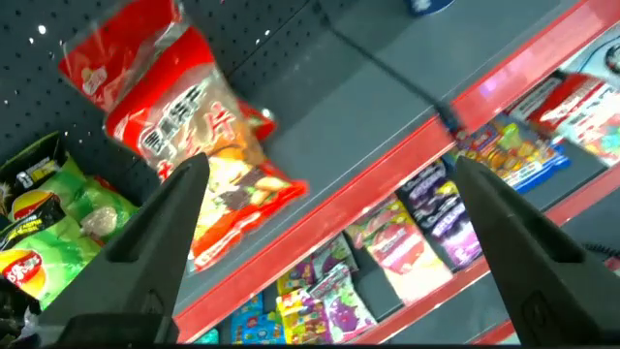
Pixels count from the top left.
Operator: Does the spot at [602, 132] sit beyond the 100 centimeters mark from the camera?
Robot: no
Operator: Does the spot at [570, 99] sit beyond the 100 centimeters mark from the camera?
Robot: no
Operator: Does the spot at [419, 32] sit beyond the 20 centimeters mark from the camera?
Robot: yes
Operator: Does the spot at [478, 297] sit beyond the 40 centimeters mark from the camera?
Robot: yes
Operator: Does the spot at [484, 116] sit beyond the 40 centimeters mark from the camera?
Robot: no
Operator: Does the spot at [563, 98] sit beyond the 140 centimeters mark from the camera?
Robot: no
